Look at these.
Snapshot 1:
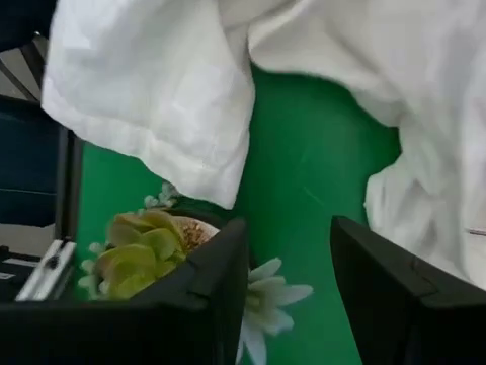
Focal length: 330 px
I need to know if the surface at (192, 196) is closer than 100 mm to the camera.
no
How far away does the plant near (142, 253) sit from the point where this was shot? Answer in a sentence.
It's about 179 mm away.
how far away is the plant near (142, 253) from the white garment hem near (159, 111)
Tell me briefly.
About 98 mm.
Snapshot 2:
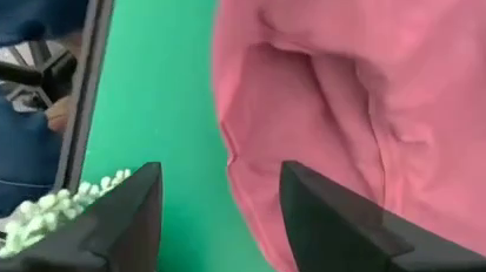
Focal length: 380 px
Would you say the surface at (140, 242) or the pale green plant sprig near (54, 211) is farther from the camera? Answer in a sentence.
That's the pale green plant sprig near (54, 211).
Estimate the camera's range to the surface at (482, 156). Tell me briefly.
Approximately 210 mm.
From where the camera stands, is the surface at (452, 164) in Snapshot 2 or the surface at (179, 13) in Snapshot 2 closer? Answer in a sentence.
I'd say the surface at (452, 164) in Snapshot 2.
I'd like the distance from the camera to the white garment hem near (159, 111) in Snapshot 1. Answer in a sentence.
I'd say 226 mm.
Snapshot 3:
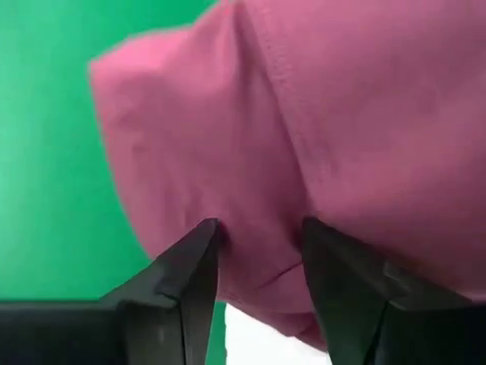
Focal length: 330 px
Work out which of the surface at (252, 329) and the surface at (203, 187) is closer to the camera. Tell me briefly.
The surface at (203, 187).
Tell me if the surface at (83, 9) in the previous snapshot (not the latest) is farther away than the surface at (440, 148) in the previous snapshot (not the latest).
yes
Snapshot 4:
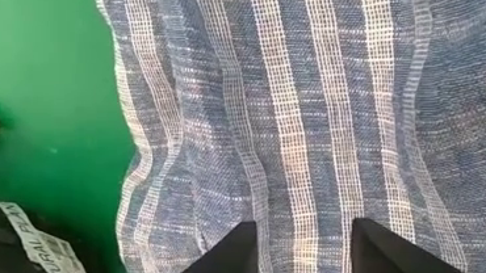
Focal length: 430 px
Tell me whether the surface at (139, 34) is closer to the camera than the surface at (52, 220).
yes
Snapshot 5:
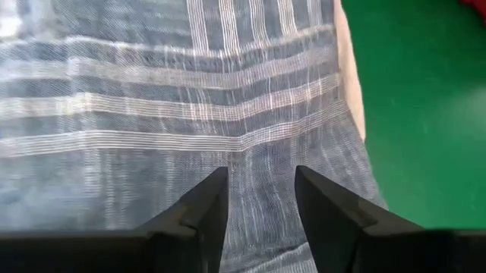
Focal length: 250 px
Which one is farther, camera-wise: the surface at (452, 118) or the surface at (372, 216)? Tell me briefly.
the surface at (452, 118)
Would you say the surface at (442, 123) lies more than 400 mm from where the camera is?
no
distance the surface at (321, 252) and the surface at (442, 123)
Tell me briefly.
Best guess: 222 mm.
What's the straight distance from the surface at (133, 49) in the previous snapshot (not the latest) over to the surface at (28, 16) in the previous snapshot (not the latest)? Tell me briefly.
Roughly 51 mm.
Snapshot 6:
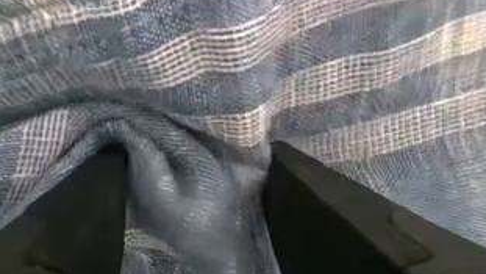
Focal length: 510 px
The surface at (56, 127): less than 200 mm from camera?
yes
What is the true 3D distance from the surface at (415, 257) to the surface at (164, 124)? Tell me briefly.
Estimated: 52 mm.
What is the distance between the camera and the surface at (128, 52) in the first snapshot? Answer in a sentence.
That's 222 mm.
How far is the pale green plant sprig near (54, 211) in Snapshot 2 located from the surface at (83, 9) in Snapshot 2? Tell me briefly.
Somewhere around 371 mm.
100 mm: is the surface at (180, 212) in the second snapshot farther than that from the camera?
yes
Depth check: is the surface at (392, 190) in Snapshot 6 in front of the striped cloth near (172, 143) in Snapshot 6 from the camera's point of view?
no
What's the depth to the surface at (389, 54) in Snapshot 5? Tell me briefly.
Around 239 mm.
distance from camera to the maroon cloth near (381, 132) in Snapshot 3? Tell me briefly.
Roughly 97 mm from the viewpoint.
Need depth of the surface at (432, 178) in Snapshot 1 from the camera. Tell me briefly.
Roughly 226 mm from the viewpoint.
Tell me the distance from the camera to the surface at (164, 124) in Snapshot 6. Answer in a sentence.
It's 102 mm away.
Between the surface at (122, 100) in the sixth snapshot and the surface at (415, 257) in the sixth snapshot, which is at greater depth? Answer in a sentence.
The surface at (122, 100) in the sixth snapshot is the farther one.
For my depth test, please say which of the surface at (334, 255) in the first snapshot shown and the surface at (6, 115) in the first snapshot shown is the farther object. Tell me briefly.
the surface at (6, 115) in the first snapshot shown
